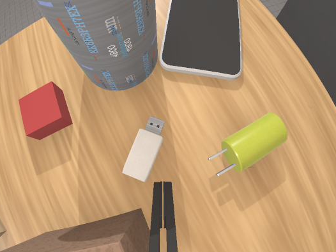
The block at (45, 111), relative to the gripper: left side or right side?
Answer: left
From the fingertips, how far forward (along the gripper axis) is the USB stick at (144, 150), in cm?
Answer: 1.2 cm
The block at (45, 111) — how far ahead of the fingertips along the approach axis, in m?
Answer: 0.012 m
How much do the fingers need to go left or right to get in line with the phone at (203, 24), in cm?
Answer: 3.8 cm right
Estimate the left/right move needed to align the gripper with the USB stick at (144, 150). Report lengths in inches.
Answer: 0.5 in left
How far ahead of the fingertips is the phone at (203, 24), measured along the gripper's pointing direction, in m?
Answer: 0.059 m
